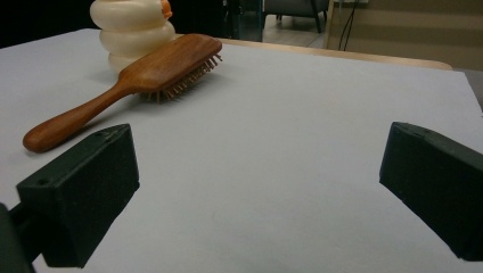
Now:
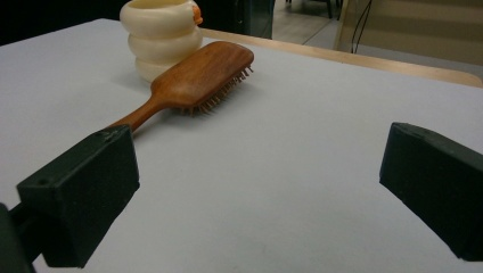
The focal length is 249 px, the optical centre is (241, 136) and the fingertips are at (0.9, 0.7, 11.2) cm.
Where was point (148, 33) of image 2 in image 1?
[117, 25]
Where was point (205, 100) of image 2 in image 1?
[170, 85]
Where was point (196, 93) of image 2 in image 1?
[160, 78]
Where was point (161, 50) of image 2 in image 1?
[130, 42]
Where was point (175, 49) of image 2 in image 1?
[145, 42]
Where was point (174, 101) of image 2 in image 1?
[138, 86]
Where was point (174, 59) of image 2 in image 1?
[145, 52]
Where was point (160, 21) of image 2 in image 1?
[127, 12]
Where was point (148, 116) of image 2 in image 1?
[112, 101]
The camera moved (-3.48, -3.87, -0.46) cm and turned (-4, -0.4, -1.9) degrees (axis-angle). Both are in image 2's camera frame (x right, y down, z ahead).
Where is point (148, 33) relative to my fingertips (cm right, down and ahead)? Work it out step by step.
In image 1: (117, 25)
Lens distortion: small
With the camera's turn undone = (117, 25) rotated by (4, 0.4, 1.9) degrees = (119, 0)
Parallax in y = 0 - 33 = -33 px
Pixels from centre = 0 - 136 = -136 px
Depth = (focal length · move down - pixels from centre · move ahead) / parallax = (249 · (-3.87) - (-136) · (-0.46)) / (-33) = (-963.63 - 62.56) / (-33) = -1026.19 / (-33) = 31.1 cm
Right of the camera = (x - centre x) · depth / focal length = (148 - 241) · 31.1 / 249 = -11.6 cm
Down from the camera = (y - centre y) · depth / focal length = (33 - 136) · 31.1 / 249 = -12.9 cm
Offset = (right, down, depth) - fingertips = (-11.6, -12.9, 31.1) - (0.9, 0.7, 11.2) = (-12.5, -13.6, 19.9) cm
Between the fingers? no
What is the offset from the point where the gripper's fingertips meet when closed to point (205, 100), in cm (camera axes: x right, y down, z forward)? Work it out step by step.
In image 1: (170, 85)
Lens distortion: small
With the camera's turn undone = (170, 85) rotated by (4, 0.4, 1.9) degrees = (173, 64)
Parallax in y = 64 - 100 = -36 px
Pixels from centre = 64 - 136 = -72 px
Depth = (focal length · move down - pixels from centre · move ahead) / parallax = (249 · (-3.87) - (-72) · (-0.46)) / (-36) = (-963.63 - 33.12) / (-36) = -996.75 / (-36) = 27.7 cm
Right of the camera = (x - centre x) · depth / focal length = (205 - 241) · 27.7 / 249 = -4.0 cm
Down from the camera = (y - centre y) · depth / focal length = (100 - 136) · 27.7 / 249 = -4.0 cm
Offset = (right, down, depth) - fingertips = (-4.0, -4.0, 27.7) - (0.9, 0.7, 11.2) = (-4.9, -4.7, 16.5) cm
Between the fingers? no
